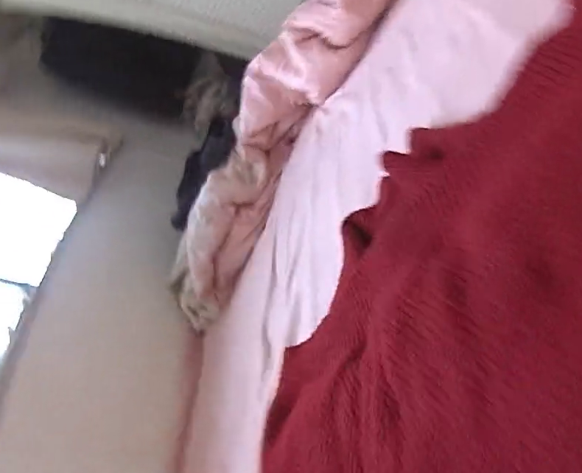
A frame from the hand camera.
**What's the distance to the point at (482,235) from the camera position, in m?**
0.217 m, roughly.

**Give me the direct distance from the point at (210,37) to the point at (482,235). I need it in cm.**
Best guess: 167.8 cm.

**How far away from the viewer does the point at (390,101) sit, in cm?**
It's about 47.8 cm away.

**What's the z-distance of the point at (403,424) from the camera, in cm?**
The point at (403,424) sits about 20.9 cm away.

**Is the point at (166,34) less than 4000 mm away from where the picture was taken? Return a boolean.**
true

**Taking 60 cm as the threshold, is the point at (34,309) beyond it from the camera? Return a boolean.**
true

